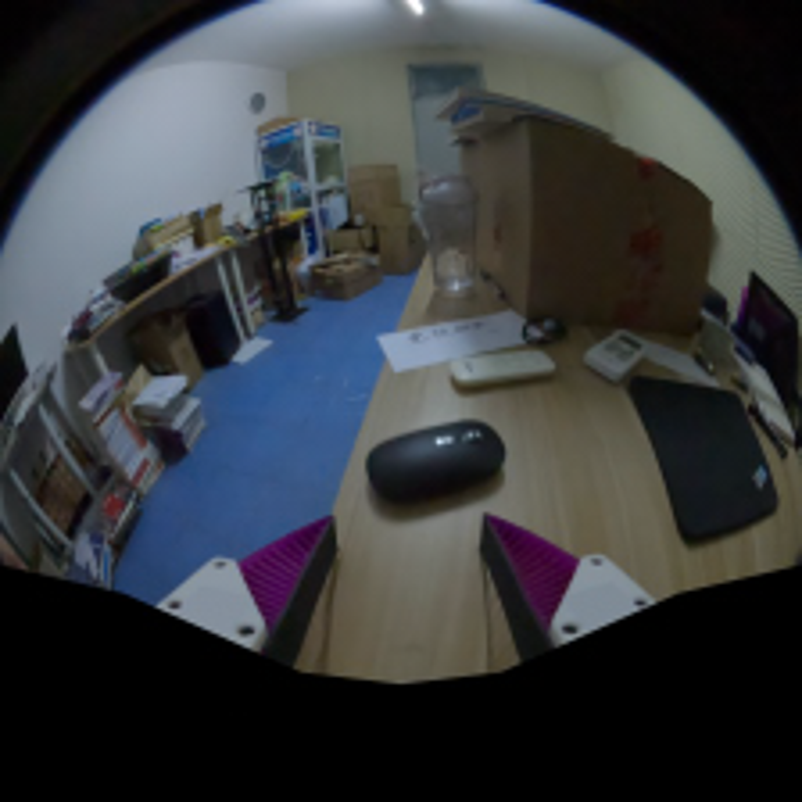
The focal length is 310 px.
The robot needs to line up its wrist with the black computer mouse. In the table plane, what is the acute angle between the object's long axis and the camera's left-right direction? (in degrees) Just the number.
14
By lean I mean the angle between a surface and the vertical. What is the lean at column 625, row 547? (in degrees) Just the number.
90
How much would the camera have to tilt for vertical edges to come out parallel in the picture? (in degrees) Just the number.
39
